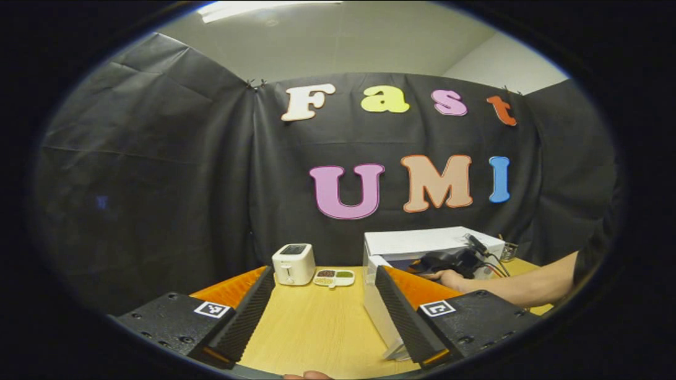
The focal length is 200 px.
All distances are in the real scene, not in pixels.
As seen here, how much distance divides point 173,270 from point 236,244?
347 millimetres

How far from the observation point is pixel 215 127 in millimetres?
681

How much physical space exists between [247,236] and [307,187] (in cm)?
39.6

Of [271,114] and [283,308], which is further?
[271,114]

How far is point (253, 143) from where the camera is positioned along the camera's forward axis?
893mm

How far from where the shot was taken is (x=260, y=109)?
891 mm

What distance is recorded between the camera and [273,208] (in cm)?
87.2

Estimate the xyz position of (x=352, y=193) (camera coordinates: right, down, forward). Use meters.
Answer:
(0.061, 0.016, 0.827)

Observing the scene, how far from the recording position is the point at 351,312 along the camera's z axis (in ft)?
1.732

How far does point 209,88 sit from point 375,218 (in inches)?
38.59

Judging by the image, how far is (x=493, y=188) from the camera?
28.43 inches

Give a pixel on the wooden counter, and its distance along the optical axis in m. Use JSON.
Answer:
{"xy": [313, 327], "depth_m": 0.445}

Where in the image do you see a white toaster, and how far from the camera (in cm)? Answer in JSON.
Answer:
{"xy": [293, 263], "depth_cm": 64.0}

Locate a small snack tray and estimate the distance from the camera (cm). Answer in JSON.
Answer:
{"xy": [334, 276], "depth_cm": 76.1}

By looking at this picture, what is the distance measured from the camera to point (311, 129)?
84.7 centimetres

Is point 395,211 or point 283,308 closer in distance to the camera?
point 283,308

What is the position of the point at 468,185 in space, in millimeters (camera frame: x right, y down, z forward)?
(597, -28, 757)

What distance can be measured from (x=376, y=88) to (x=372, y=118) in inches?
7.50

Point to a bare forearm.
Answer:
[524,283]

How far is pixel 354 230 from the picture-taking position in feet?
2.728

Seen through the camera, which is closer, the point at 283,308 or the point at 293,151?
the point at 283,308
